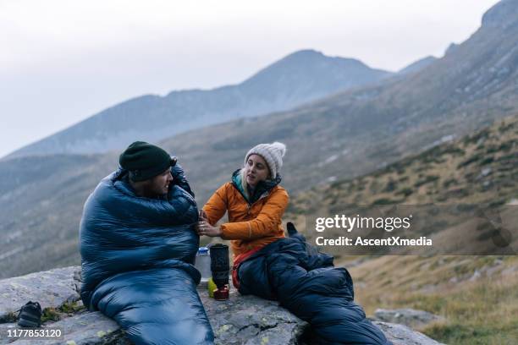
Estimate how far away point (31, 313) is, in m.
5.36
